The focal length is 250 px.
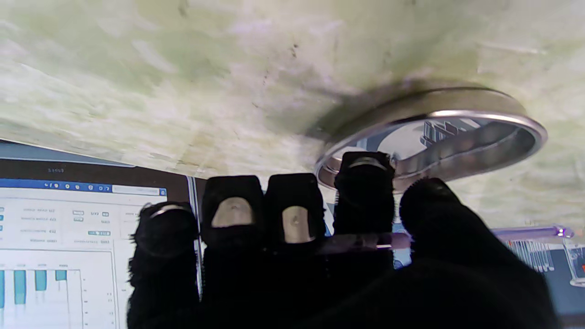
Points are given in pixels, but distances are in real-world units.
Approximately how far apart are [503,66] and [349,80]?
7.4cm

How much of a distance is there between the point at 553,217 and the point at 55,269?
31.32 inches

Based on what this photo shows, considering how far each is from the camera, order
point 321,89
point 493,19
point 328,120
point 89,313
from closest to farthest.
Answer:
point 493,19 → point 321,89 → point 328,120 → point 89,313

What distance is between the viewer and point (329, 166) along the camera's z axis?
0.837 feet

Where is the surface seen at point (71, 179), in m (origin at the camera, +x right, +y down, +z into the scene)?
(-0.339, 0.022, 0.382)

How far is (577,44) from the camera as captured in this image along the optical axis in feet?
0.343

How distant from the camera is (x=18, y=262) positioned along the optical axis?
338 mm

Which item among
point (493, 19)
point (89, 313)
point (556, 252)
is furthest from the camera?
point (556, 252)

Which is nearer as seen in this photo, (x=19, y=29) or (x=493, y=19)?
(x=493, y=19)

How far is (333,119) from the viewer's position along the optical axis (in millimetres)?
186

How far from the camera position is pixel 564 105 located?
0.144 m

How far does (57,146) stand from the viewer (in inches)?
12.71

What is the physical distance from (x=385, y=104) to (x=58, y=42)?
0.626 ft

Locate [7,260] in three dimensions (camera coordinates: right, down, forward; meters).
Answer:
(-0.389, 0.131, 0.334)

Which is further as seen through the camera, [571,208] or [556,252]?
[556,252]

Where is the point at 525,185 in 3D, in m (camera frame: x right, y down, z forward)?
(0.271, 0.024, 0.285)

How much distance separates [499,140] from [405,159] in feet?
0.269

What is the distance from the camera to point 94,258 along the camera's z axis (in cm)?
37.2

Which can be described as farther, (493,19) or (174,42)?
(174,42)

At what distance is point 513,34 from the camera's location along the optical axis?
104 millimetres

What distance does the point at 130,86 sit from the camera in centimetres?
17.0

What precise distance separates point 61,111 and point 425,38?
283mm

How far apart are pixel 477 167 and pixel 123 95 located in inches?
10.96
